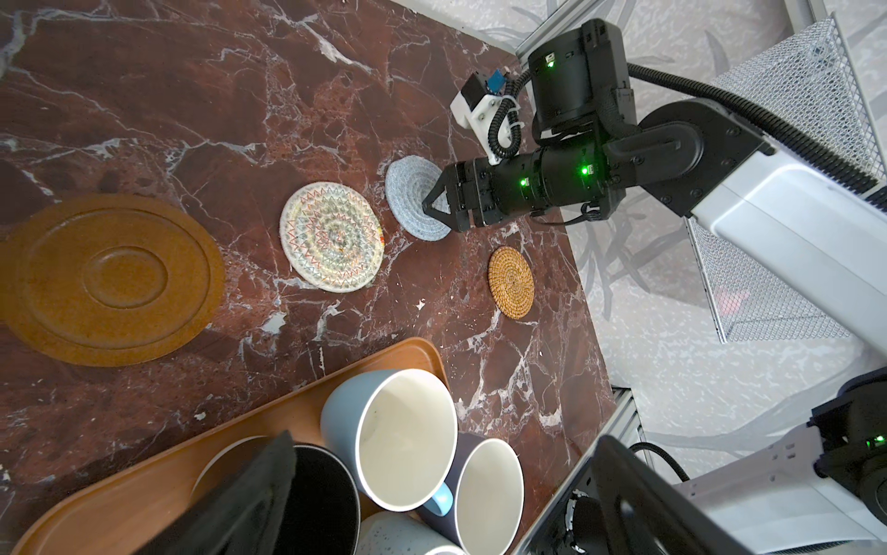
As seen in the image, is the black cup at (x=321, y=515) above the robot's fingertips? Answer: No.
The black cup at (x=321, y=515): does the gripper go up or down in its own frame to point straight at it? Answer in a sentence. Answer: To aim directly at the black cup at (x=321, y=515), the end effector must shift, in its own frame, down.
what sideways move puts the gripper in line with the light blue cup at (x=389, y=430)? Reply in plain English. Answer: 46mm left to line up with the light blue cup at (x=389, y=430).
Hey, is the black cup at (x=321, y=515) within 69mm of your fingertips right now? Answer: no
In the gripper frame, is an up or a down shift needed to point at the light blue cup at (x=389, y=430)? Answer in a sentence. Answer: For pointing at the light blue cup at (x=389, y=430), the required vertical shift in the gripper's frame is down.
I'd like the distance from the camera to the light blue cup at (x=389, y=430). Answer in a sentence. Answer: I'd estimate 284mm.
